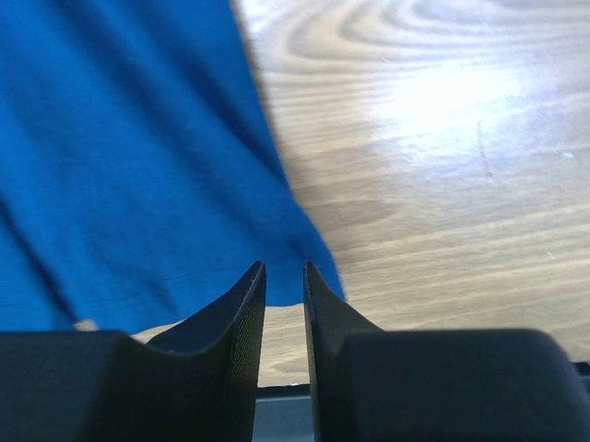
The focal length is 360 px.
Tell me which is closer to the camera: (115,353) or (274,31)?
(115,353)

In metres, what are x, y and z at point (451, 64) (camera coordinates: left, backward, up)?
(-0.057, -0.134, 0.059)

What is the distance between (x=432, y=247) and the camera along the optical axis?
0.562 ft

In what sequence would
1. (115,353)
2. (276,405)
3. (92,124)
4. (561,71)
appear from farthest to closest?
(276,405), (92,124), (561,71), (115,353)

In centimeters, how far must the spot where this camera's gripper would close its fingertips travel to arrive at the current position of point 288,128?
5.9

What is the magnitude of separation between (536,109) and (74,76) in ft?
0.603

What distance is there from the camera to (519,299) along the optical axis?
181mm

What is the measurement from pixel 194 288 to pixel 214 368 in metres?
0.129

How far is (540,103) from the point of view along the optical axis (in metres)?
0.137

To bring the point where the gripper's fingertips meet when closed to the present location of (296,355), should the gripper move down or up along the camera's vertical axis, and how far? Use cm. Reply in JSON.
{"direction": "down", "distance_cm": 5.9}

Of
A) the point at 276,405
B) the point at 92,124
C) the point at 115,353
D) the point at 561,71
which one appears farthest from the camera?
the point at 276,405

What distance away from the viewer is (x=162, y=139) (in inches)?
6.06

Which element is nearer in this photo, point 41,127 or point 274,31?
point 274,31

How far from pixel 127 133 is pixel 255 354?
10.6 centimetres

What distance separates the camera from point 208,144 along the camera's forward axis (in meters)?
0.153

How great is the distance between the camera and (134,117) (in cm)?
15.0

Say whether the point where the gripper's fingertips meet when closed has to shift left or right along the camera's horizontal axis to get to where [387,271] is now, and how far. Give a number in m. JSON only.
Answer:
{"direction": "right", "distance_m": 0.051}

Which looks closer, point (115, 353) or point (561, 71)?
point (115, 353)

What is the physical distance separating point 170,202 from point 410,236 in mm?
113

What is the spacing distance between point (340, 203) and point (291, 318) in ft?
0.244

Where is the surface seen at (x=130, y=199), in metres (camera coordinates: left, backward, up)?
(0.078, -0.168, 0.011)

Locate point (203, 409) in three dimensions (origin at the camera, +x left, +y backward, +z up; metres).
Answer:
(0.016, -0.061, -0.032)

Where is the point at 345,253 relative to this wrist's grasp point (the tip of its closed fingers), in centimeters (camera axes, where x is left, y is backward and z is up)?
(-2.9, -2.8, 0.5)

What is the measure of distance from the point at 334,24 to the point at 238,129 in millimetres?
54

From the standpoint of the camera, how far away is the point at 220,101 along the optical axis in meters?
0.145

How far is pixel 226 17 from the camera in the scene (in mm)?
132

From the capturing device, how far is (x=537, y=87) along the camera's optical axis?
13.5 cm
